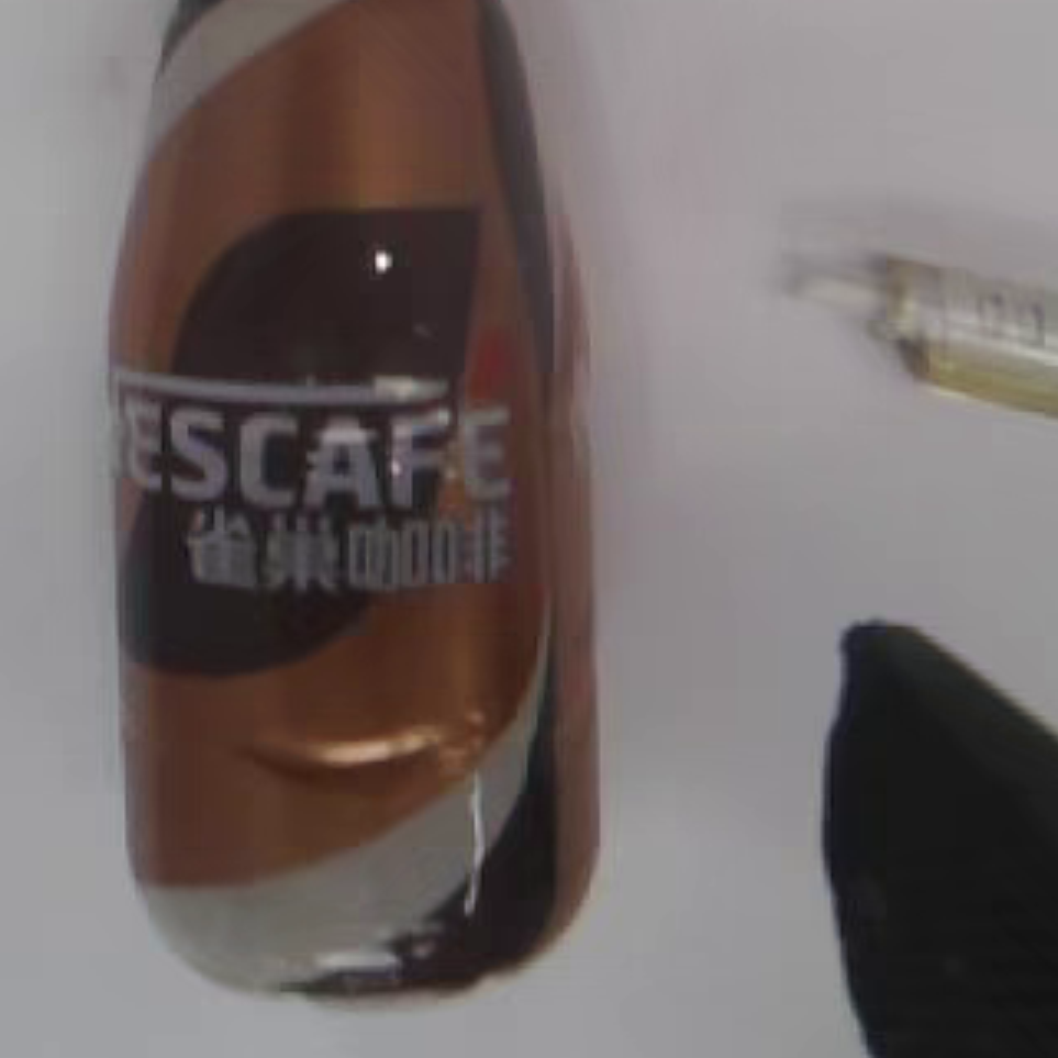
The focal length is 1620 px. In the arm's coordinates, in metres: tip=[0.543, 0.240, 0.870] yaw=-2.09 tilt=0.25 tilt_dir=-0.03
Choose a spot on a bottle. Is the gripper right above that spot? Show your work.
Bottle: pixel (347, 331)
Where the gripper would land: (446, 541)
Gap right in the image ~ -0.011 m
Gap up in the image ~ 0.023 m
Image right, in the arm's axes = (cos(yaw), sin(yaw)) = (cos(-2.09), sin(-2.09)) = (-0.496, -0.868)
Image up, in the arm's axes = (-sin(yaw), cos(yaw)) = (0.868, -0.496)
Move = gap right * image right + gap up * image up = -0.011 * (-0.496, -0.868) + 0.023 * (0.868, -0.496) = (0.025, -0.002) m
Goal = tip + move = (0.543, 0.240) + (0.025, -0.002) = (0.568, 0.238) m
Length of the move = sqrt(0.025**2 + (-0.002)**2) = 0.025 m
Lined up (within 0.02 m)? 0.025 >= 0.02, so no
